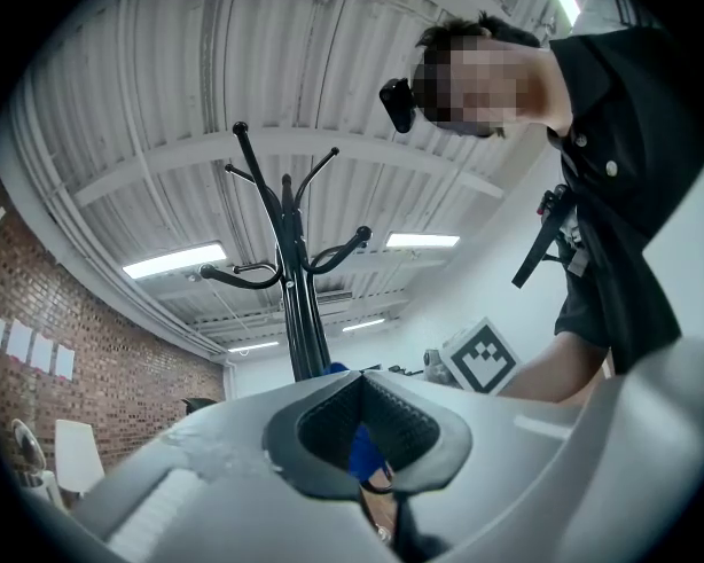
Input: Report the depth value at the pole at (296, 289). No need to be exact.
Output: The camera is 24 cm from the pole at (296, 289).
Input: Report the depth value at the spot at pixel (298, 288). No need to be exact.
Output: The camera is 24 cm from the spot at pixel (298, 288).
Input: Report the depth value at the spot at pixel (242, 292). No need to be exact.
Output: The camera is 275 cm from the spot at pixel (242, 292).
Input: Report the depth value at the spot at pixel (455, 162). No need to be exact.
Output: The camera is 179 cm from the spot at pixel (455, 162).
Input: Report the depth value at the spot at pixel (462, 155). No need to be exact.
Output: The camera is 171 cm from the spot at pixel (462, 155).
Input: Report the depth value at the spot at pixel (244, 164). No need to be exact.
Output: The camera is 127 cm from the spot at pixel (244, 164).
